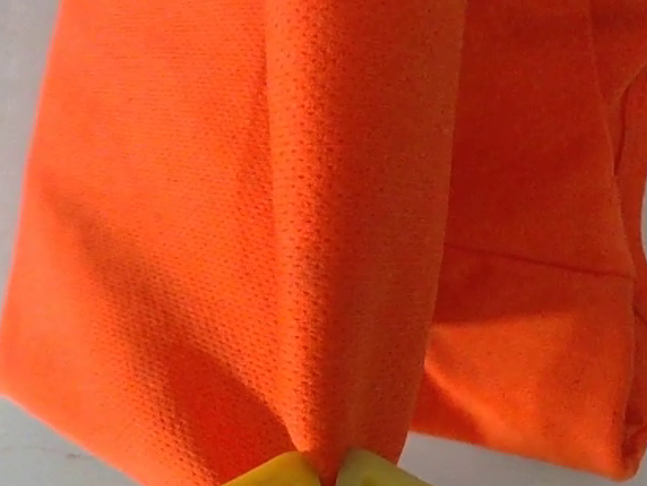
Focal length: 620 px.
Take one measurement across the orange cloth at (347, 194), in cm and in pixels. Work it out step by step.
Real size ≈ 20.8 cm
Endpoints: (24, 194), (641, 194)
Size in the image = 641 - 24 = 617 px
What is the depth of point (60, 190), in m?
0.177
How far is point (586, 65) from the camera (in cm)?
21.5
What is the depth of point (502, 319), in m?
0.212
